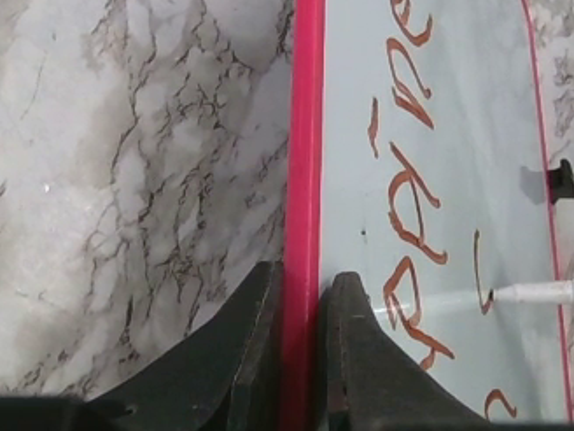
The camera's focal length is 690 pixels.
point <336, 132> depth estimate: 6.4 inches
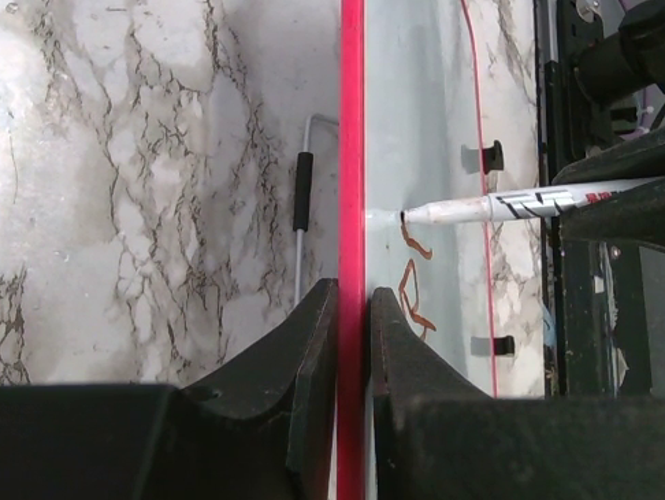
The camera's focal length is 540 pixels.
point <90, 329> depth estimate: 11.0 inches
